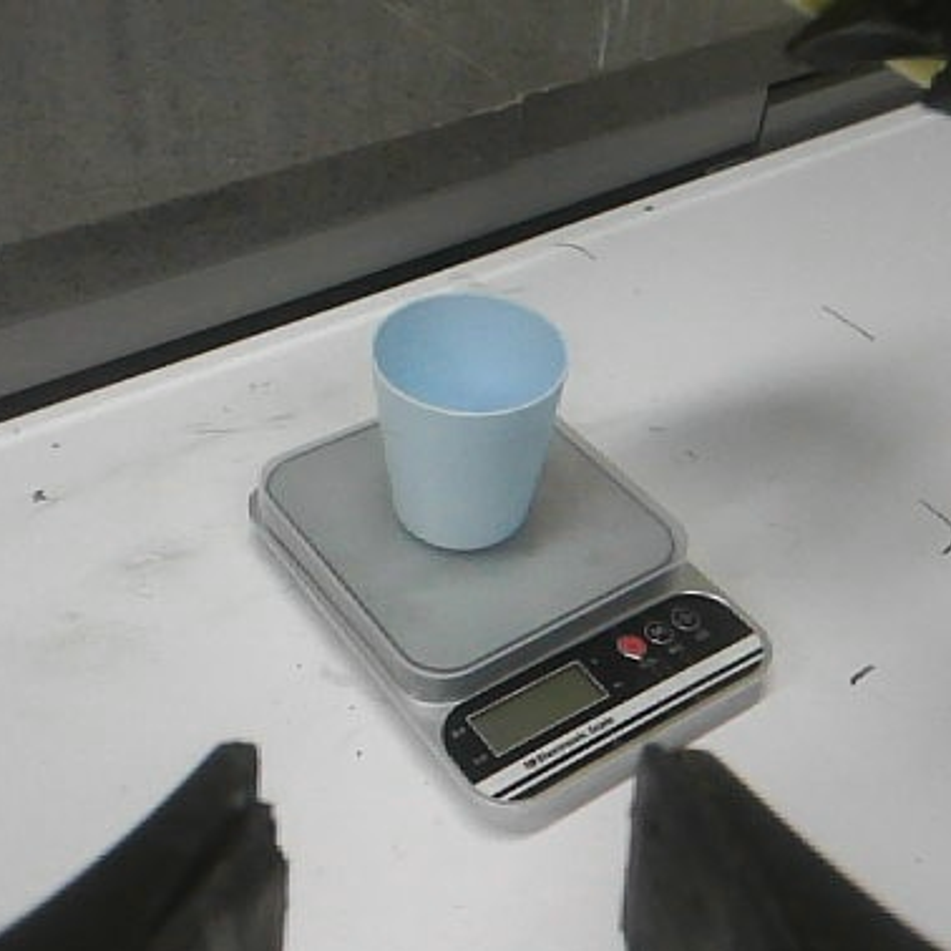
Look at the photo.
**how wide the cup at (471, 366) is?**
Best guess: 6.7 cm.

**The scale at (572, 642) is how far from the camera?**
48.9 cm or so.

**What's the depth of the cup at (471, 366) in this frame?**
Around 49.9 cm.

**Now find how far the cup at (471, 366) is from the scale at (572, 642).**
Roughly 11.9 cm.

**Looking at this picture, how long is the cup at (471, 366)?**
Probably 10.0 cm.

